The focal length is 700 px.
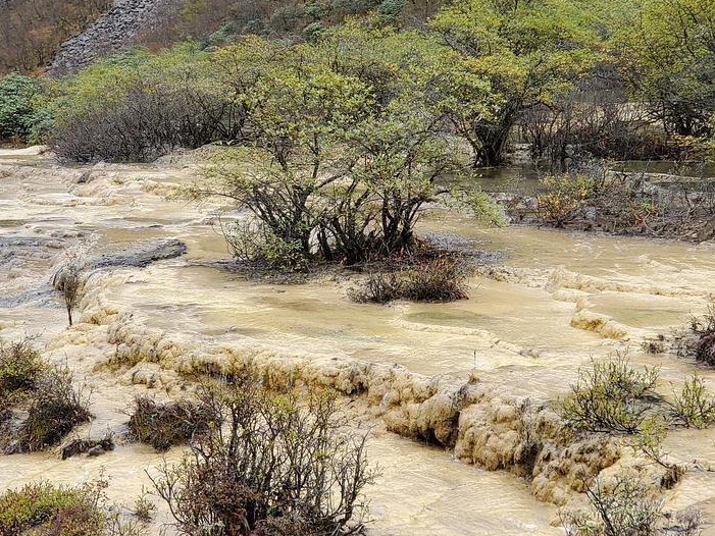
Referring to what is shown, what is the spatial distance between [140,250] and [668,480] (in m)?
8.44

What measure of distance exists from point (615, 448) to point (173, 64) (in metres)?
22.9

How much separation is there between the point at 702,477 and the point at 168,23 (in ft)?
148

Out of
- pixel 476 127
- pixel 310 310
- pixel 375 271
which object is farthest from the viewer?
pixel 476 127

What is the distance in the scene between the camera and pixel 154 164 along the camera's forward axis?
2005cm

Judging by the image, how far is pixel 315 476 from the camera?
393 centimetres

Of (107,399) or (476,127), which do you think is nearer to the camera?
(107,399)

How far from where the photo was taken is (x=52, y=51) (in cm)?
4693

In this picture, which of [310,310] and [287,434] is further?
[310,310]

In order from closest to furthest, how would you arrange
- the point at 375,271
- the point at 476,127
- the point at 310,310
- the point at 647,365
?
the point at 647,365
the point at 310,310
the point at 375,271
the point at 476,127

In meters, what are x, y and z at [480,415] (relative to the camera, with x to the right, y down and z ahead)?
(0.85, 1.01, 4.94)

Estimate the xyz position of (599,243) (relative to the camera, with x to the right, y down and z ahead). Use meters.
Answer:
(3.66, -0.39, 10.80)

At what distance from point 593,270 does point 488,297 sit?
178 cm

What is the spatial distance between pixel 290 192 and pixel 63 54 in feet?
140

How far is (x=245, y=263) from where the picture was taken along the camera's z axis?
9.50 metres

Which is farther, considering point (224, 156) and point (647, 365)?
point (224, 156)

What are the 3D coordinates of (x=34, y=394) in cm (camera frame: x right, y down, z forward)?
(-270, 106, 582)

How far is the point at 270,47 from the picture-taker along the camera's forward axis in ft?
66.3

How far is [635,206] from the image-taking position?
11942mm

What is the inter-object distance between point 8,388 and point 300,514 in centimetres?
344

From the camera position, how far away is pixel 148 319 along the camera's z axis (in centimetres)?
720

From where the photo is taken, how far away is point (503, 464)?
4.73 meters

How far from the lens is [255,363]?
19.8ft
